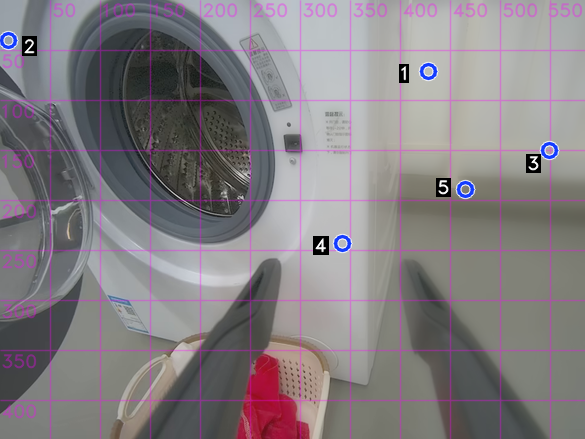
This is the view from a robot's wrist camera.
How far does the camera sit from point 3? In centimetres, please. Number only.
86
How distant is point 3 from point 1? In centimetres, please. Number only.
48
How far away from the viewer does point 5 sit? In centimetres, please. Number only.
102
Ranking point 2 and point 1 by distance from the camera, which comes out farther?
point 1
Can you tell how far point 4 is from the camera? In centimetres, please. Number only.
38
